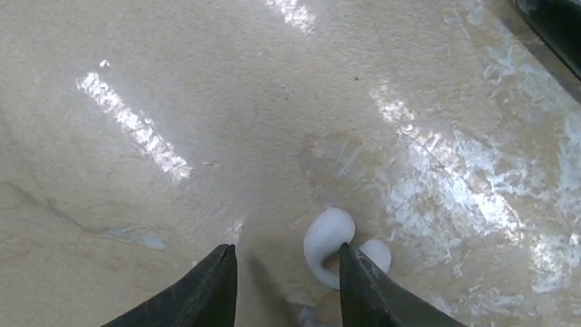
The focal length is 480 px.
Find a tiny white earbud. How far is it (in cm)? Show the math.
Pixel: (332, 229)
Edge pixels: (317, 279), (337, 208)
Span in the image = √((337 − 317)² + (279 − 208)²) = 74 px
True span ≈ 2.5 cm
Distance from the camera = focal length × true span ÷ span in the image = 480 × 2.5 ÷ 74 = 16.2 cm
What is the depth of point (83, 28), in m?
0.161
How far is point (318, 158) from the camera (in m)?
0.157
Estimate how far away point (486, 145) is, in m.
0.151
